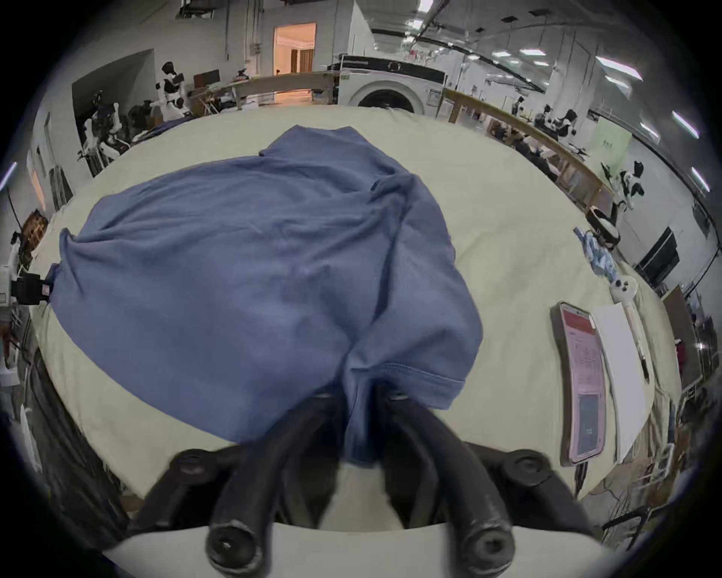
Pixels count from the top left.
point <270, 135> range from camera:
34.1 cm.
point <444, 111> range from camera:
93.6 cm.
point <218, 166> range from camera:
21.5 cm.
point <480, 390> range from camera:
12.1 cm.
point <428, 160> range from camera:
31.1 cm.
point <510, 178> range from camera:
36.2 cm.
